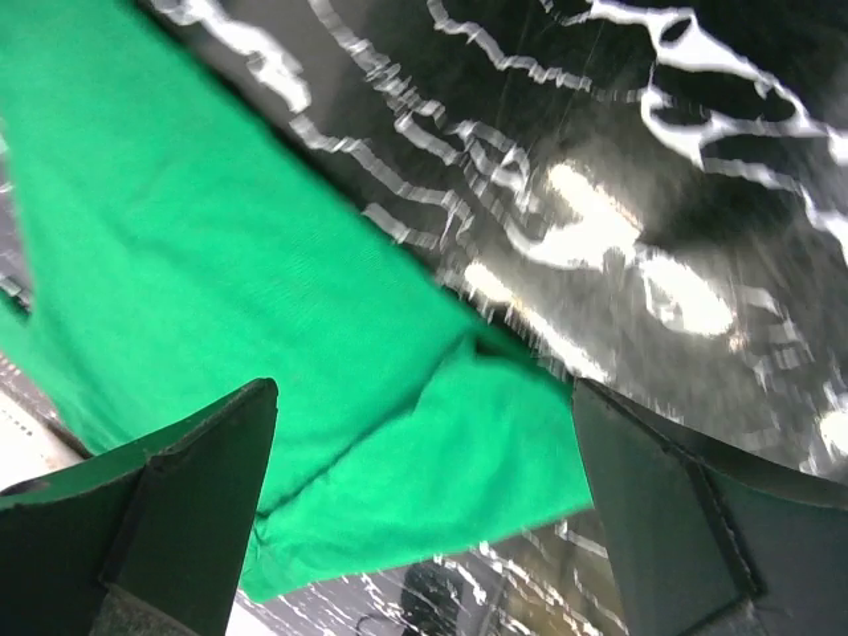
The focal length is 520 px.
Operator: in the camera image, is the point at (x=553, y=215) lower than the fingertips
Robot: No.
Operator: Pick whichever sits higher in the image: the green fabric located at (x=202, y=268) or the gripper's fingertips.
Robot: In the image, the green fabric located at (x=202, y=268) appears higher than the gripper's fingertips.
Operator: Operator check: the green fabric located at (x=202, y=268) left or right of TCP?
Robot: Going by the photo, left.
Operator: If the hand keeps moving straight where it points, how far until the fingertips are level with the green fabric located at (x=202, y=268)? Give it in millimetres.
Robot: Something like 115 millimetres.
